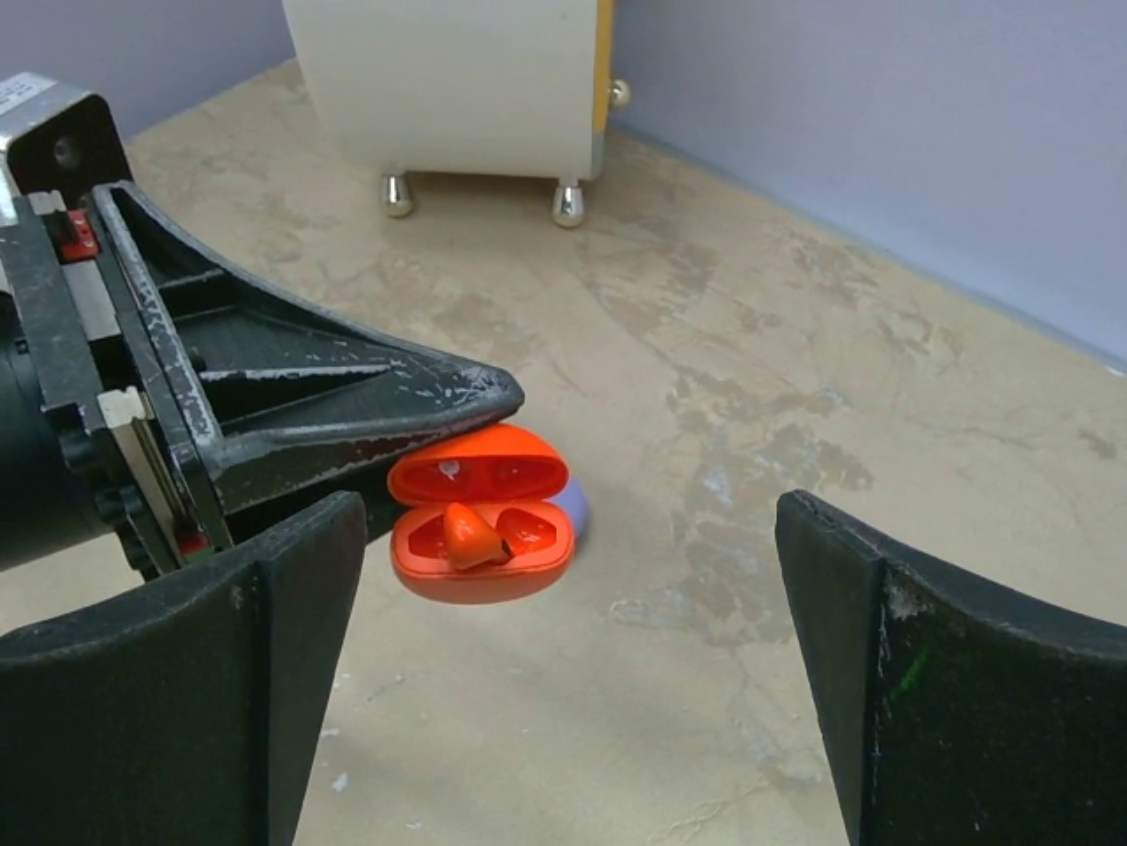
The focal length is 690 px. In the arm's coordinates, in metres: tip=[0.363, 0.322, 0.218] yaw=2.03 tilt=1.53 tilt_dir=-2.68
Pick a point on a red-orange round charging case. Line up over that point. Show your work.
Red-orange round charging case: pixel (499, 471)
Where the gripper would land: (560, 733)
Offset right in the picture ≈ -0.018 m
Offset up in the picture ≈ 0.025 m
Picture right, in the arm's axes = (cos(yaw), sin(yaw)) = (cos(2.03), sin(2.03)) = (-0.443, 0.896)
Picture up, in the arm's axes = (-sin(yaw), cos(yaw)) = (-0.896, -0.443)
Move = offset right * picture right + offset up * picture up = -0.018 * (-0.443, 0.896) + 0.025 * (-0.896, -0.443) = (-0.014, -0.027) m
Goal = tip + move = (0.363, 0.322) + (-0.014, -0.027) = (0.349, 0.295) m
Distance to move = sqrt((-0.014)^2 + (-0.027)^2) = 0.030 m
Lined up before the move (within 0.02 m)? 0.030 >= 0.02, so no
